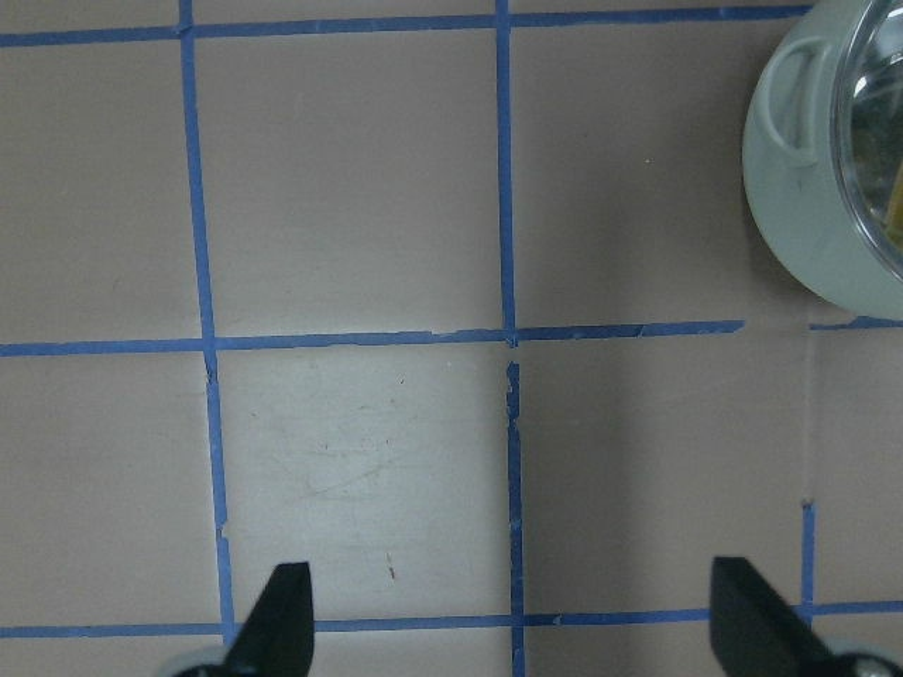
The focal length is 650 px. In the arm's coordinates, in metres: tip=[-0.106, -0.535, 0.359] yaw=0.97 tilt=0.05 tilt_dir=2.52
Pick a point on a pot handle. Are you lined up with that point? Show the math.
Pot handle: at (800, 155)
Spot straight below the gripper: (474, 385)
Gap right in the image ~ 0.194 m
Gap up in the image ~ 0.150 m
Image right, in the arm's axes = (cos(yaw), sin(yaw)) = (cos(0.97), sin(0.97)) = (0.565, 0.825)
Image up, in the arm's axes = (-sin(yaw), cos(yaw)) = (-0.825, 0.565)
Move = gap right * image right + gap up * image up = 0.194 * (0.565, 0.825) + 0.150 * (-0.825, 0.565) = (-0.014, 0.245) m
Target = tip + move = (-0.106, -0.535) + (-0.014, 0.245) = (-0.120, -0.290) m
Distance to move = sqrt((-0.014)**2 + 0.245**2) = 0.245 m
Lined up (within 0.02 m)? 0.245 >= 0.02, so no
